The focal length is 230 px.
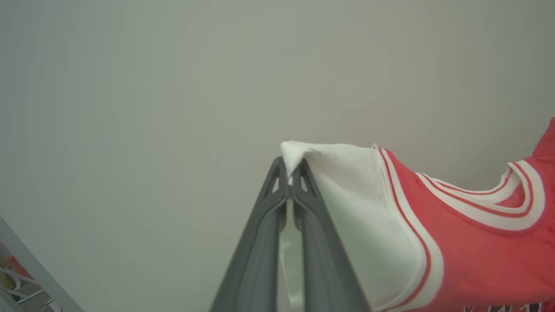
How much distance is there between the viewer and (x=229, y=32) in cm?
29.5

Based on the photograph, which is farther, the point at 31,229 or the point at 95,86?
the point at 95,86

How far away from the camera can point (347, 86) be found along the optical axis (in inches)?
13.18

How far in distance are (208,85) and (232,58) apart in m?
0.050

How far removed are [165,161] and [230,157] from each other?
9.2 cm

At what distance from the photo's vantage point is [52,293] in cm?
26.7

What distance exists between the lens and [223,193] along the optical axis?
0.351 m

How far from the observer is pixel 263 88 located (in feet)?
1.033

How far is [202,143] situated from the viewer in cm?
32.4

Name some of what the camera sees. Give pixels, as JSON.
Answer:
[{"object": "garment", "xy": [470, 247]}]

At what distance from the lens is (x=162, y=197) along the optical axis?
337 millimetres

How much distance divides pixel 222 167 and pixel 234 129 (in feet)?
0.197

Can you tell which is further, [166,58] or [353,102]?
[353,102]

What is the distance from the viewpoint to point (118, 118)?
0.306 m

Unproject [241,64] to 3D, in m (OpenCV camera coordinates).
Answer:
(-0.049, -0.126, 0.306)

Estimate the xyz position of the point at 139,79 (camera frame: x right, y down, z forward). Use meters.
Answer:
(-0.186, -0.104, 0.298)

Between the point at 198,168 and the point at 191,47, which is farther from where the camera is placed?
the point at 198,168

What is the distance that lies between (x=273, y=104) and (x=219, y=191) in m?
0.155
